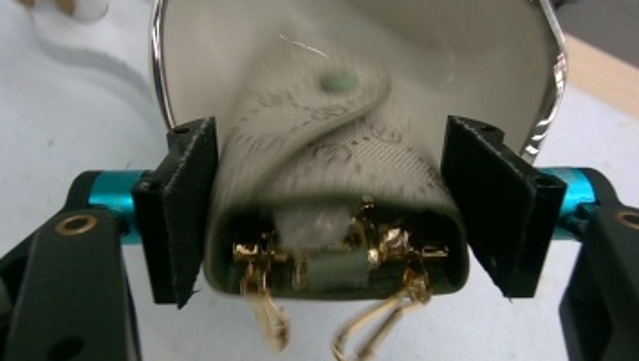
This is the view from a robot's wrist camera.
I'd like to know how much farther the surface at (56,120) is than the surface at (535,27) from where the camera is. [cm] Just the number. 5.3
